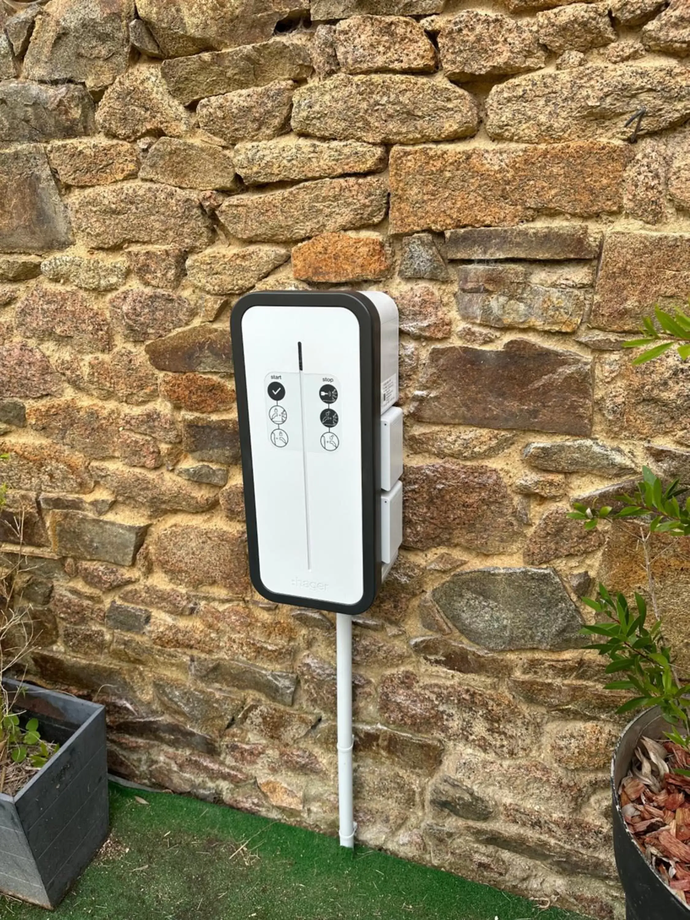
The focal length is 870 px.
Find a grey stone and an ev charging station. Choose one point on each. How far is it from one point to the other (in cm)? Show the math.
Grey stone: at (384, 109), depth ≈ 218.4 cm
Ev charging station: at (322, 461), depth ≈ 222.6 cm
Offset across the image ≈ 89.7 cm
Depth offset = 222.6 - 218.4 = 4.2 cm
Straight-line distance = √(offset across the image² + depth offset²) = √(89.7² + 4.2²) = 89.8 cm
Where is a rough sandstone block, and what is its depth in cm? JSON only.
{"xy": [502, 184], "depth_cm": 213.5}
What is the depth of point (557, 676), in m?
2.41
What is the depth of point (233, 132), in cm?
233.9
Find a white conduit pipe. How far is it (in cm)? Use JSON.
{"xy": [345, 726], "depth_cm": 260.2}
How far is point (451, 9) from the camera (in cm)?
210.7
